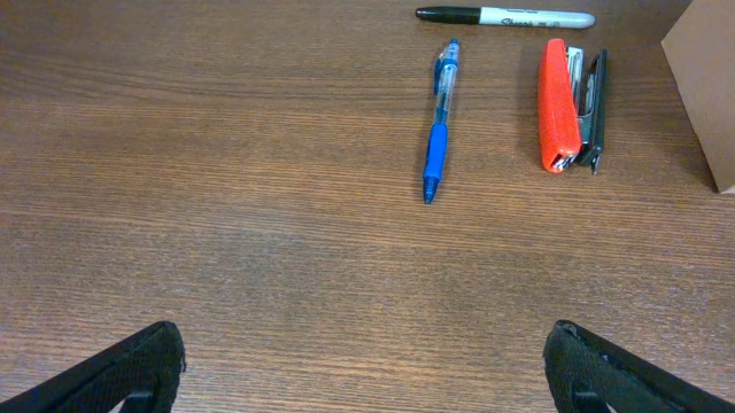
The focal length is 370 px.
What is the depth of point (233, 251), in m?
0.221
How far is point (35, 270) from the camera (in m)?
0.222
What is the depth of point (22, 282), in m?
0.219
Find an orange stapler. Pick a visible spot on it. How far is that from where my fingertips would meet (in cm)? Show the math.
Where the fingertips would meet: pixel (364, 339), depth ≈ 9.5 cm
Orange stapler: pixel (570, 116), depth ≈ 22.5 cm
Forward = object depth - fingertip depth = 22.5 - 9.5 = 13.0 cm
Right of the fingertips ≈ 12.4 cm
Down from the fingertips ≈ -8.9 cm
Total distance = sqrt(forward^2 + right^2 + down^2) = sqrt(13.0^2 + 12.4^2 + (-8.9)^2) = 20.0 cm
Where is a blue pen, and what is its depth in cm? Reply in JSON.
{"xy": [445, 69], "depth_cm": 26.8}
